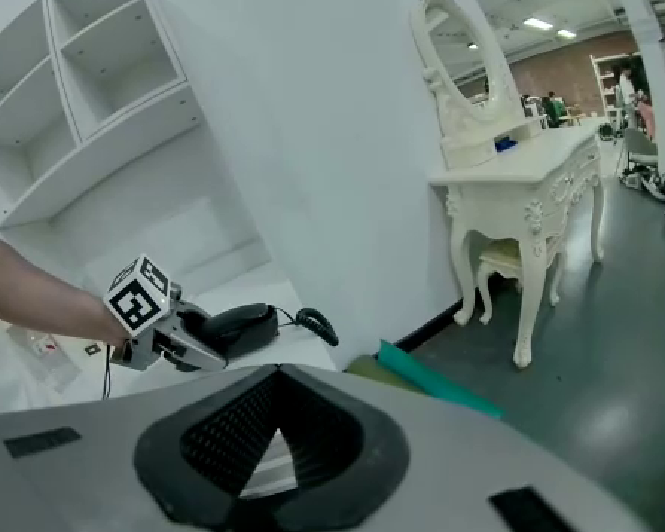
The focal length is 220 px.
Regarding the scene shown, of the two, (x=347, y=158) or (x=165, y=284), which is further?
(x=347, y=158)

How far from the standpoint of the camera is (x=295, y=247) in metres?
0.74

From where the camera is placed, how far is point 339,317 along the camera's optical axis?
2.954 feet

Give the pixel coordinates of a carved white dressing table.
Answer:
[521, 185]

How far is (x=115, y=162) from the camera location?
0.41 metres

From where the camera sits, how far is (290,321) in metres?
0.38

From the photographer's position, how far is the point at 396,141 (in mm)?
770

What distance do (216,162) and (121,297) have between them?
533 millimetres

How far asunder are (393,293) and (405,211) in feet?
1.11

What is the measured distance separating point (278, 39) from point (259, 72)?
5.73 inches

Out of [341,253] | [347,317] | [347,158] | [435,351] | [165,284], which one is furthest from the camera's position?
[435,351]

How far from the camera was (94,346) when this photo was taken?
0.43m

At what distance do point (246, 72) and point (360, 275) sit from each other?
813mm

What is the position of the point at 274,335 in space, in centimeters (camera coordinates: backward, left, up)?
(-33.0, 8.6, -10.7)

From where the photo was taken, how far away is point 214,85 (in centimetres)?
49.2

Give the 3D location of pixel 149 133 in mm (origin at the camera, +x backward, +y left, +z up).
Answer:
(-389, 448, 338)

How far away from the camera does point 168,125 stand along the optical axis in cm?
41.7

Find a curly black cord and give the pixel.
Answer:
(313, 323)

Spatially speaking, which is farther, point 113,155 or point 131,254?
point 131,254
